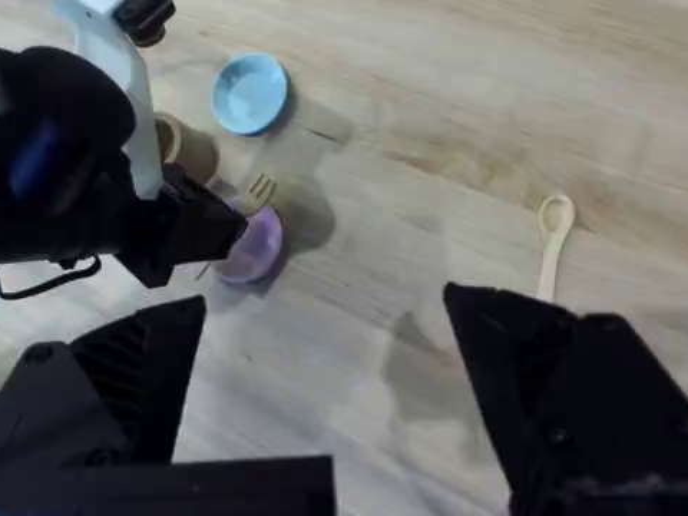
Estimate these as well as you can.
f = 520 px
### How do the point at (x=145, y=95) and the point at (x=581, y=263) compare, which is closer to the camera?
the point at (x=145, y=95)

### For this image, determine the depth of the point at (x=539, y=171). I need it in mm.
about 418 mm

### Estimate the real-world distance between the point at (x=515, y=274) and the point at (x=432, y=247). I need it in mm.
about 67 mm

